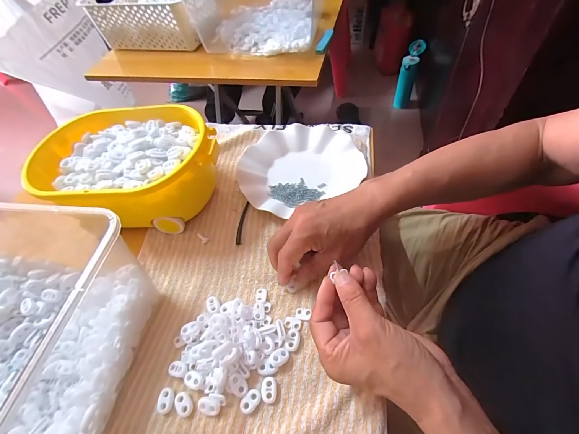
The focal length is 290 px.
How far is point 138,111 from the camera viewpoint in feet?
1.40

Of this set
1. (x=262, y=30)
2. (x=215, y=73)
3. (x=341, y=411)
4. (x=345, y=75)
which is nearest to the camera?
(x=341, y=411)

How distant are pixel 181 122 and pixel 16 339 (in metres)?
0.32

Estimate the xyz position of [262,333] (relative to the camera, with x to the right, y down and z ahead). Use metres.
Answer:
(-0.029, 0.125, 0.315)

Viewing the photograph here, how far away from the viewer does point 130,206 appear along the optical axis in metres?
0.35

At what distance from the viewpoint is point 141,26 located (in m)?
0.73

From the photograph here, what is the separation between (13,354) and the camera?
0.32m

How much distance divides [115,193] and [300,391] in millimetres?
290

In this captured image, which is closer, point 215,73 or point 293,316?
point 293,316

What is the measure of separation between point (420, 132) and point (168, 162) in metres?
1.19

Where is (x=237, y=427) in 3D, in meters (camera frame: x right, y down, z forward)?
(-0.049, 0.201, 0.279)

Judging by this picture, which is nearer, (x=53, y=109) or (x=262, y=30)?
(x=262, y=30)

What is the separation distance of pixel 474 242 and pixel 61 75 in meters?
1.39

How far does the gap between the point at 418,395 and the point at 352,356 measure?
0.173ft

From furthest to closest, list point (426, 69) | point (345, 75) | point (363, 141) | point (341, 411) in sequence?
point (345, 75) > point (426, 69) > point (363, 141) > point (341, 411)

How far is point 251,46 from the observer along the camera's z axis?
0.72m

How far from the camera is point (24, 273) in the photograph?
35.0 centimetres

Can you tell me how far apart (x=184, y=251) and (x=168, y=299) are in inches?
2.62

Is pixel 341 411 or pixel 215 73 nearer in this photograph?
pixel 341 411

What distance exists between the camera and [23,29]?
0.94m

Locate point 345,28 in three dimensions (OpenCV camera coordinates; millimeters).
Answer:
(264, -899, 1394)

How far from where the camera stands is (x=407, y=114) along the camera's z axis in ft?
4.35

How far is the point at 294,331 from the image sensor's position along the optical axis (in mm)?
319
